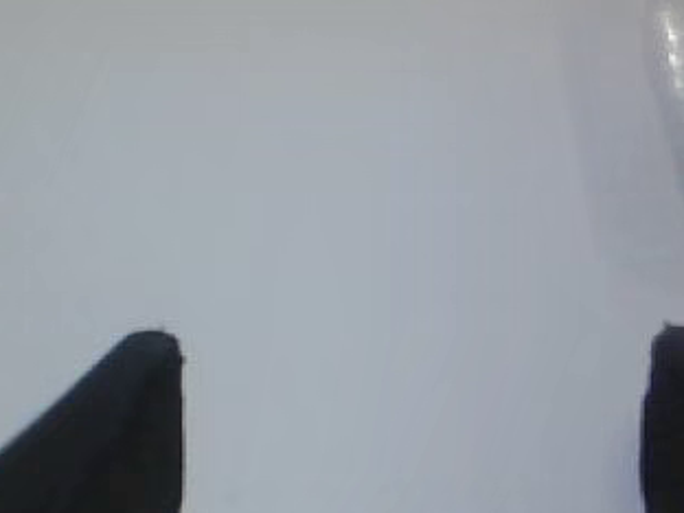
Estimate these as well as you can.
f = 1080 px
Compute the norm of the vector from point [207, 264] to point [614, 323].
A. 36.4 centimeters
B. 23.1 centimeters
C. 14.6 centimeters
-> C
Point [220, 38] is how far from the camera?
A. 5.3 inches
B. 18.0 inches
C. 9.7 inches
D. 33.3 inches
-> B
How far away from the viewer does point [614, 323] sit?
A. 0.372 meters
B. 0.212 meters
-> A
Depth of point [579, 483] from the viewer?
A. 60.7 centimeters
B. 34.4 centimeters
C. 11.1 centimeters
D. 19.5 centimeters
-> B
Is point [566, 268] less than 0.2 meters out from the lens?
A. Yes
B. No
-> B
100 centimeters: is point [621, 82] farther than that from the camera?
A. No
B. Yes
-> A
